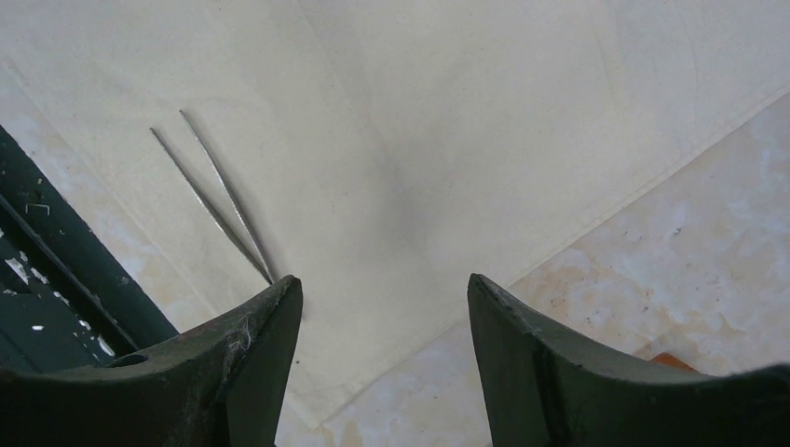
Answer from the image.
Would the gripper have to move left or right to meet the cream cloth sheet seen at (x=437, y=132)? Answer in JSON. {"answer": "right"}
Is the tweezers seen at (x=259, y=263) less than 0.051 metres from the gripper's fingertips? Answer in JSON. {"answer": false}
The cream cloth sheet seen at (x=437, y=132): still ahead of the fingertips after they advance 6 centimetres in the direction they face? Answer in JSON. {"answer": true}
